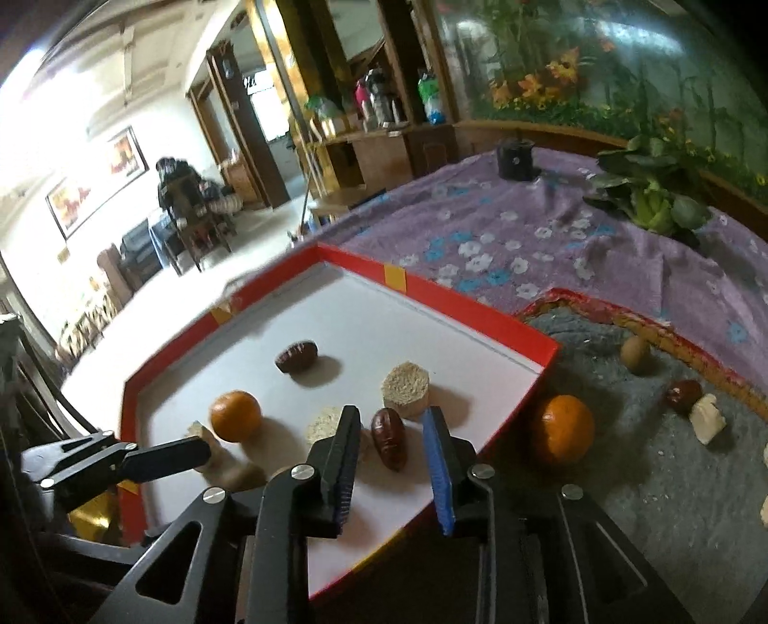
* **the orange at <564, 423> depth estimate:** 11 cm.
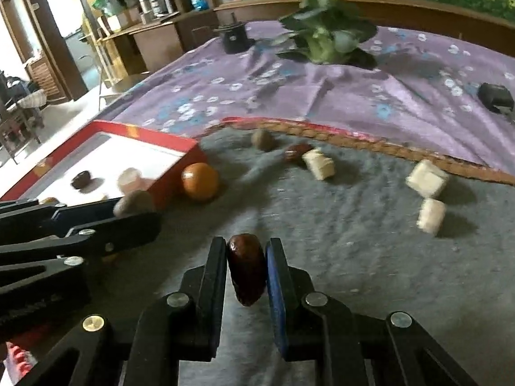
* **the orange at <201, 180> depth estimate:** 23 cm.
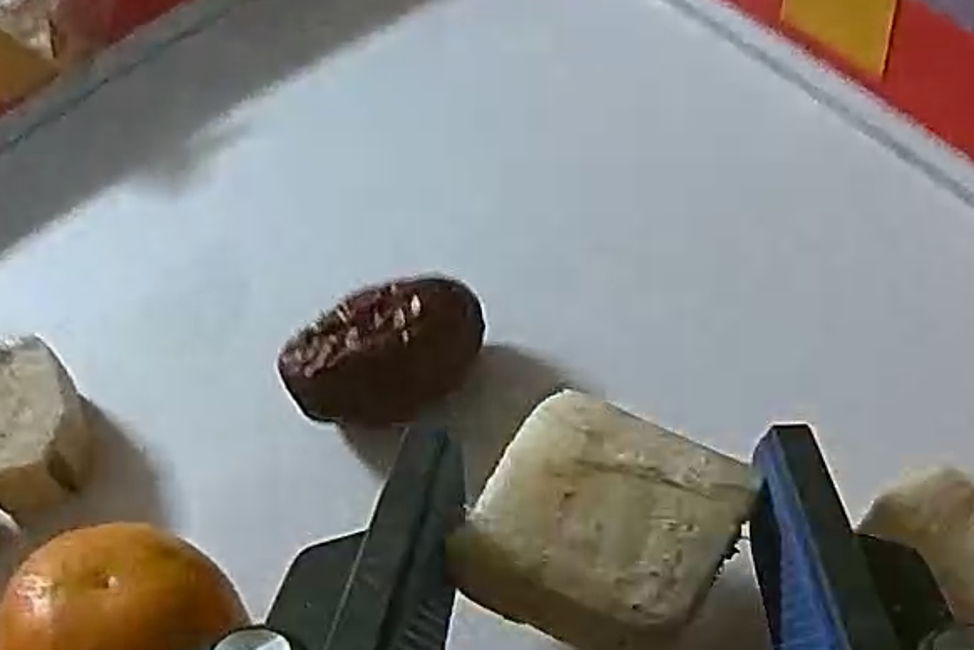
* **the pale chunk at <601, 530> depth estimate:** 10 cm.
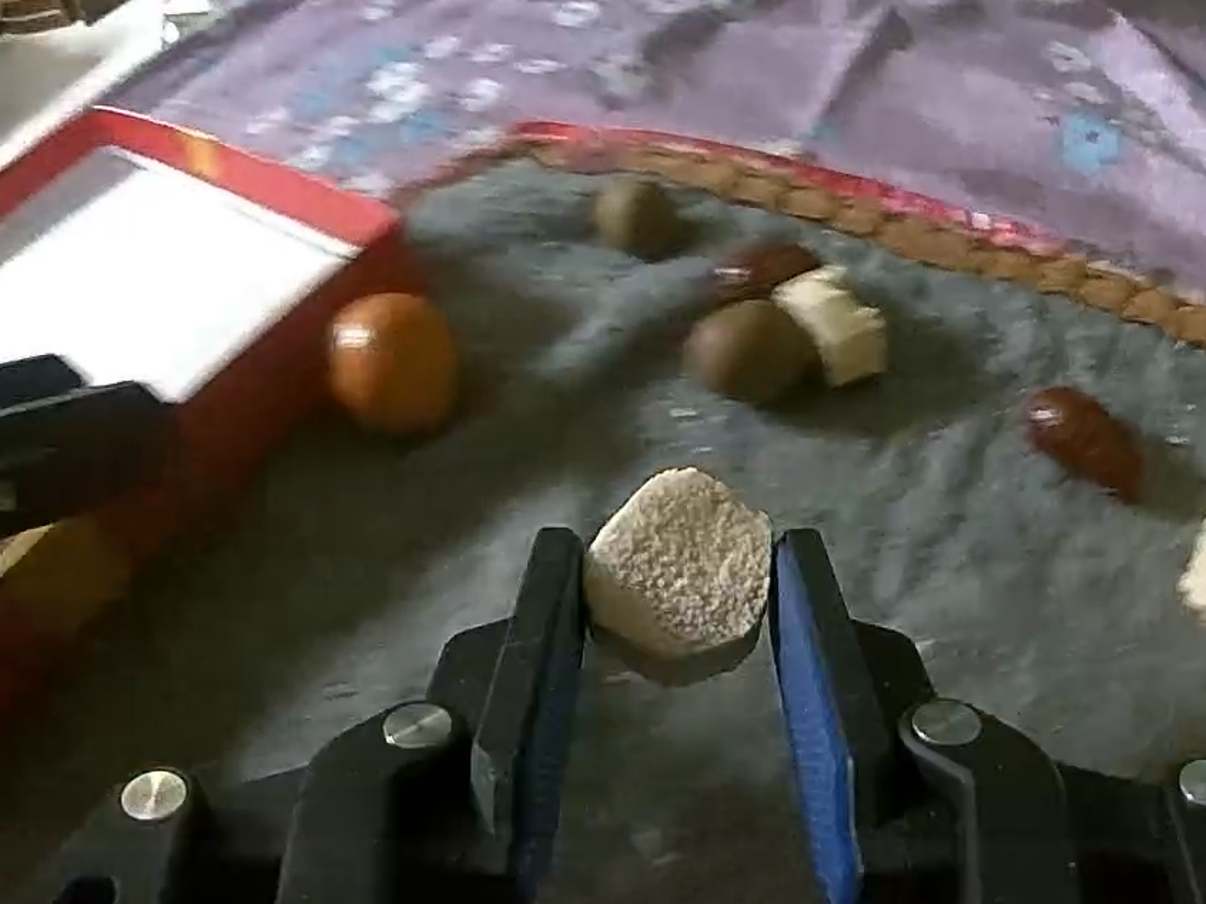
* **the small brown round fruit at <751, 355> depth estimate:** 20 cm.
